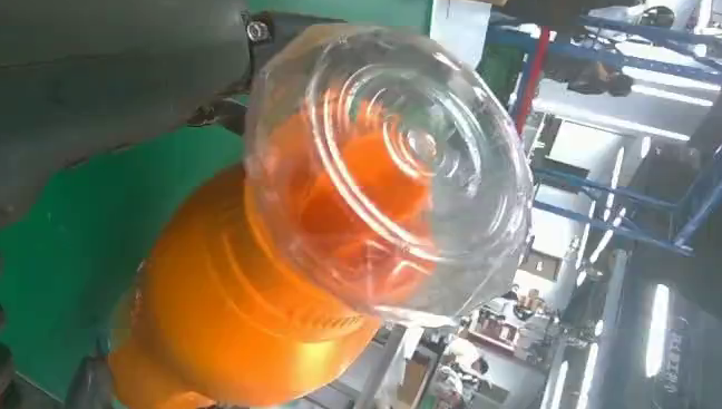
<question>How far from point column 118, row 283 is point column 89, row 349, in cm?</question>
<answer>5.7 centimetres</answer>
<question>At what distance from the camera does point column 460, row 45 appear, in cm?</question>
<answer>122.8 centimetres</answer>
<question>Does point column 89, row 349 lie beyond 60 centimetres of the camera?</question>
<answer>no</answer>
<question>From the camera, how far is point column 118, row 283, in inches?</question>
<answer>14.8 inches</answer>
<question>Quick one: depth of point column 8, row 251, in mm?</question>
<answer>275 millimetres</answer>
